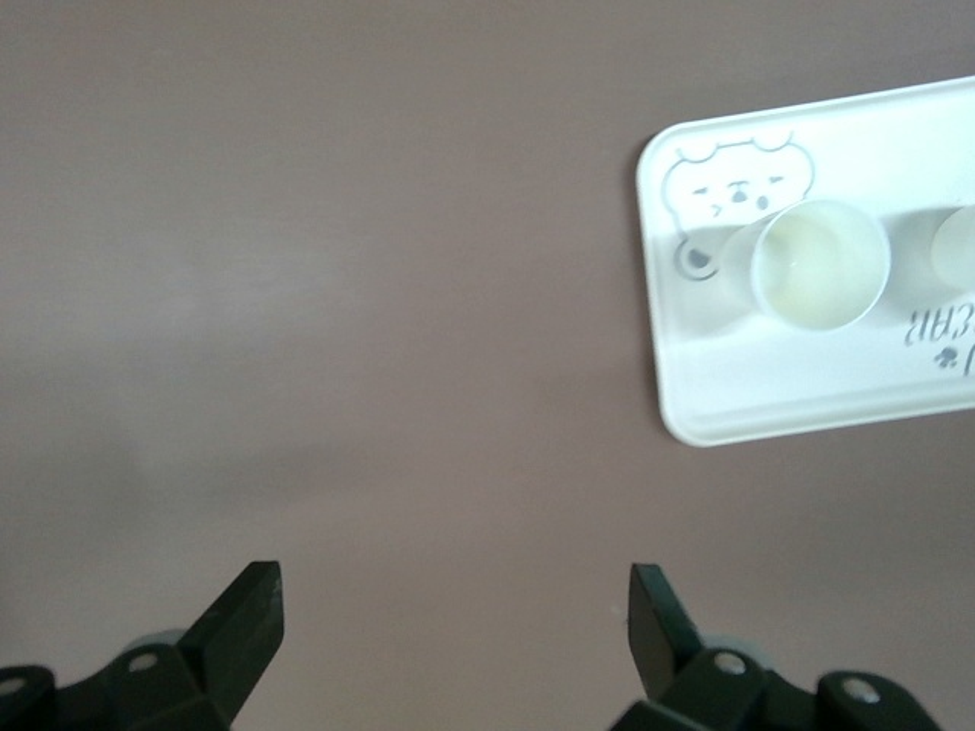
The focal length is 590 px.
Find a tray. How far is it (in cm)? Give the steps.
Position in the image: (732, 398)
Edge pixels: (797, 105), (843, 426)
Size in pixels = sqrt((843 - 797)^2 + (426 - 105)^2) = 324 px
Real size ≈ 22.6 cm
Depth = focal length * real size / size in pixels = 590 * 22.6 / 324 = 41.2 cm
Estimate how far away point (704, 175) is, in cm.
39.8
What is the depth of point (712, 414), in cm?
42.5
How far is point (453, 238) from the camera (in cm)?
40.9
